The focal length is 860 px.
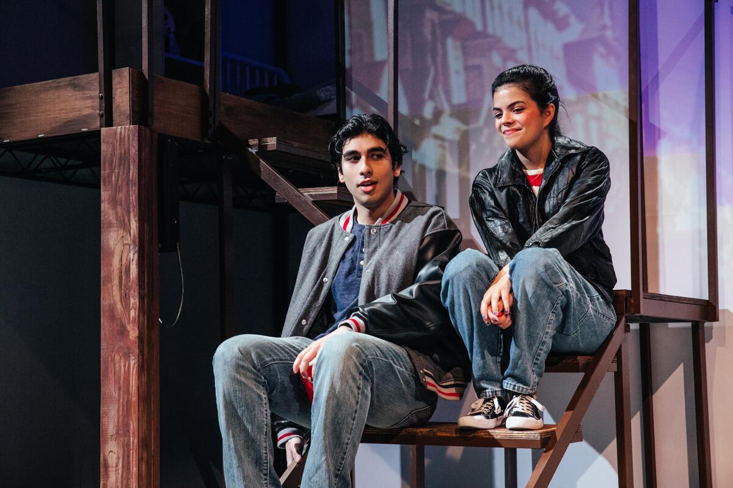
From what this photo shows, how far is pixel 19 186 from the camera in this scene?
566cm

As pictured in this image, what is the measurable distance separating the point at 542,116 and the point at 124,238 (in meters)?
1.87

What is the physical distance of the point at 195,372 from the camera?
22.3ft

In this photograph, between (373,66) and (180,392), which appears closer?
(373,66)

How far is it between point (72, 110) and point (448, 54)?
1.77 metres

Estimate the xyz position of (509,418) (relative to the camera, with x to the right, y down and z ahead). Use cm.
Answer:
(37, 45, 222)

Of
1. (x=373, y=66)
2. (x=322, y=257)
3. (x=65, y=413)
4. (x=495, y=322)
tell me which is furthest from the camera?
(x=65, y=413)

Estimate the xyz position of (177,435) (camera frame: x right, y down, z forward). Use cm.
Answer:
(-146, 148, 662)

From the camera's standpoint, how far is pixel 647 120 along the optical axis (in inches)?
143

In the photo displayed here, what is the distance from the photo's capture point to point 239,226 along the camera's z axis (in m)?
7.04

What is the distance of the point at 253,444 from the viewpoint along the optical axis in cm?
225

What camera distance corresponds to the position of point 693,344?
3617 mm

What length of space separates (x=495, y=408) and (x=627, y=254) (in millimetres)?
1617

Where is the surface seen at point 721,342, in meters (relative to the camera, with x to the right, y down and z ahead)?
(1.50, 0.42, 3.64)

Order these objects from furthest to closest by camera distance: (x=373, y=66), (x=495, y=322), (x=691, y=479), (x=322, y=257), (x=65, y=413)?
(x=65, y=413), (x=373, y=66), (x=691, y=479), (x=322, y=257), (x=495, y=322)

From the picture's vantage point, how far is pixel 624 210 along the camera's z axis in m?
3.64

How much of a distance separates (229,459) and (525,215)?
117 cm

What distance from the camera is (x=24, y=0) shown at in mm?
5906

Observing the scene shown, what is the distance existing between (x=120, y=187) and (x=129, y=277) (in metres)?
0.39

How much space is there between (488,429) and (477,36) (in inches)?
91.9

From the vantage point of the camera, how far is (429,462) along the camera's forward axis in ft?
13.9

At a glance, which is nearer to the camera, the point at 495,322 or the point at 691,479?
the point at 495,322

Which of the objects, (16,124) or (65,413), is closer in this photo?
(16,124)
